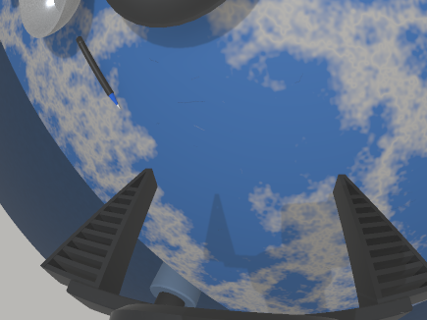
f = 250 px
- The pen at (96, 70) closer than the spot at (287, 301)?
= Yes.
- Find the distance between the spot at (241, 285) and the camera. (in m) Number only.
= 0.348
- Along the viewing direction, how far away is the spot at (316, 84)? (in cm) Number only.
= 17.8
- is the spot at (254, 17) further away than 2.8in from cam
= Yes.
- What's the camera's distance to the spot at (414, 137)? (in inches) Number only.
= 6.6
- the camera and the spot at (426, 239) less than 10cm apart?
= No.
